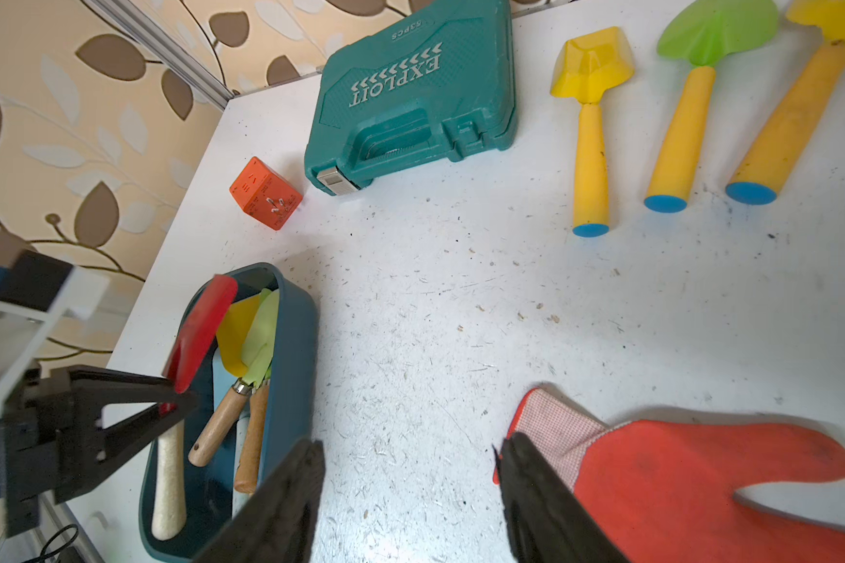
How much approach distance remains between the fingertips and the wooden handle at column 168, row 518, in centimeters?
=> 9.5 cm
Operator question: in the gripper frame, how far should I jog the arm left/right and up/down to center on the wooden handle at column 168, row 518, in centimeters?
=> left 20.1 cm; down 21.0 cm
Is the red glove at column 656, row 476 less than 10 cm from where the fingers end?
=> no
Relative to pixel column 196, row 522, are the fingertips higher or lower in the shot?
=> higher
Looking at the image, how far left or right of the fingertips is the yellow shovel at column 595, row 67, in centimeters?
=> right 16.1 cm
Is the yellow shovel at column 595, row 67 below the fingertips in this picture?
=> no
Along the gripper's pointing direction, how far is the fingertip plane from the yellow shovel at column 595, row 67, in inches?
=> 10.3 in
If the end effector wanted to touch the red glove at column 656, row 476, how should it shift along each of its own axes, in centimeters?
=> right 14.5 cm; down 9.5 cm; forward 5.8 cm
